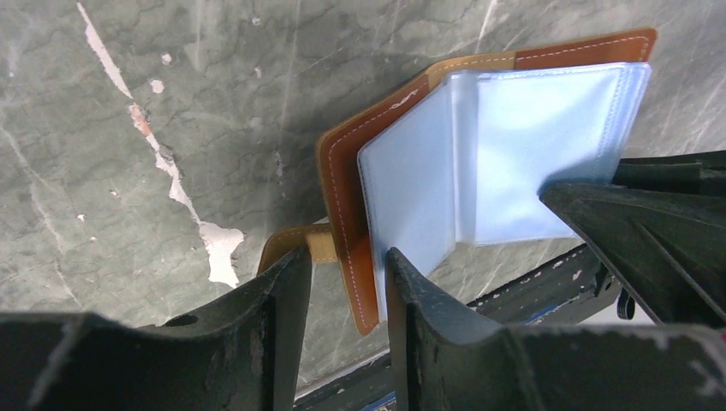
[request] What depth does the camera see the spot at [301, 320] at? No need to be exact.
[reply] 13 cm
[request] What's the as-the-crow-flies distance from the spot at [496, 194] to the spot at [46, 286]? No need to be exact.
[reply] 19 cm
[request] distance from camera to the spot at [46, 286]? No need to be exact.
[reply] 13 cm
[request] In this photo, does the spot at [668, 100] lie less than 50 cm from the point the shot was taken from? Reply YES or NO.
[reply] YES
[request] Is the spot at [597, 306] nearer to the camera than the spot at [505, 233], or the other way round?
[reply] the spot at [505, 233]
